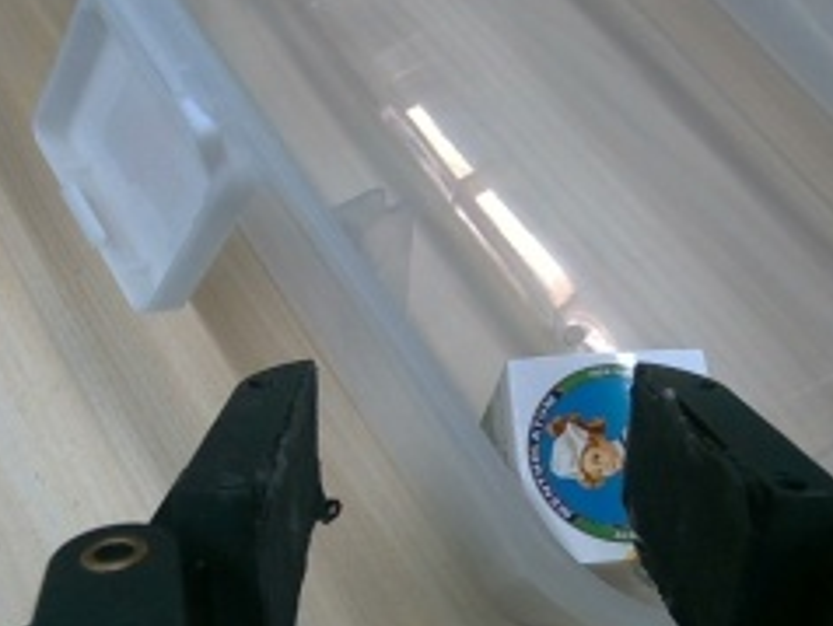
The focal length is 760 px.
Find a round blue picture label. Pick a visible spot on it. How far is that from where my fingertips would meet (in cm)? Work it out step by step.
Where the fingertips would meet: pixel (468, 421), depth ≈ 11.2 cm
Round blue picture label: pixel (582, 414), depth ≈ 16.0 cm
Ahead = object depth - fingertip depth = 16.0 - 11.2 = 4.8 cm
Right of the fingertips ≈ 2.8 cm
Down from the fingertips ≈ 0.1 cm
Total distance = sqrt(ahead^2 + right^2 + down^2) = sqrt(4.8^2 + 2.8^2 + 0.1^2) = 5.6 cm
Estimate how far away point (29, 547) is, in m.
0.213
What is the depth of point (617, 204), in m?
0.260
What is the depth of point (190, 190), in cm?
15.5
